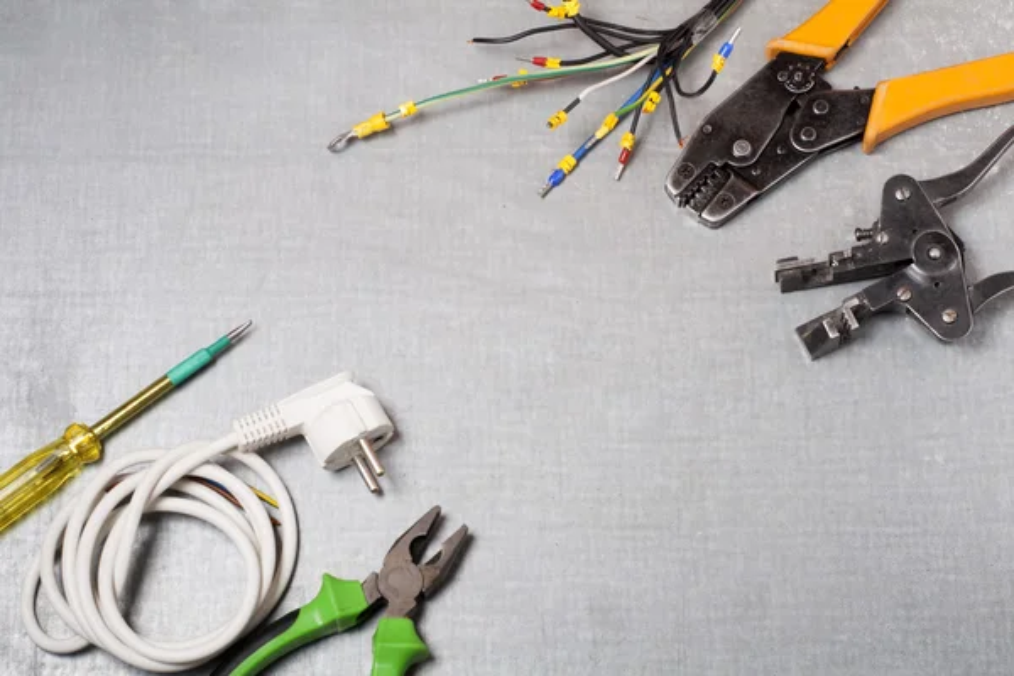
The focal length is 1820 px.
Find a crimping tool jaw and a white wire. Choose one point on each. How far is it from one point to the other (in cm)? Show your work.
Crimping tool jaw: at (764, 137), depth ≈ 76.1 cm
White wire: at (114, 538), depth ≈ 67.8 cm
Offset in the image plane ≈ 29.9 cm
Depth offset = 76.1 - 67.8 = 8.3 cm
Straight-line distance = √(offset in the image plane² + depth offset²) = √(29.9² + 8.3²) = 31.0 cm
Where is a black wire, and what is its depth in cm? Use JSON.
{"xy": [524, 34], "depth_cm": 77.5}
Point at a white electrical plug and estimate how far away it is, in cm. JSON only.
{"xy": [327, 426], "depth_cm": 69.5}
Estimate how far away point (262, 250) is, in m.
0.76
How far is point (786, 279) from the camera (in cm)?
74.4
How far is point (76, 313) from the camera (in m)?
0.75
